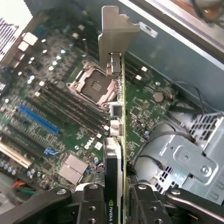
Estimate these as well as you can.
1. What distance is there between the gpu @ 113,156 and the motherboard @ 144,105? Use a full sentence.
The 3D distance between the gpu @ 113,156 and the motherboard @ 144,105 comes to 27 cm.
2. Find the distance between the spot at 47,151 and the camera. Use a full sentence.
In camera coordinates, the spot at 47,151 has a depth of 35 cm.
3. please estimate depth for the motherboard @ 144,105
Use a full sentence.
From the lens, the motherboard @ 144,105 is about 38 cm away.
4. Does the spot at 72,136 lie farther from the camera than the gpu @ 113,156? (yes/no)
yes
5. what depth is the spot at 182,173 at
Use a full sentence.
The z-distance from the camera to the spot at 182,173 is 31 cm.
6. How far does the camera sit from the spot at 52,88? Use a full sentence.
Looking through the camera, the spot at 52,88 is about 37 cm away.
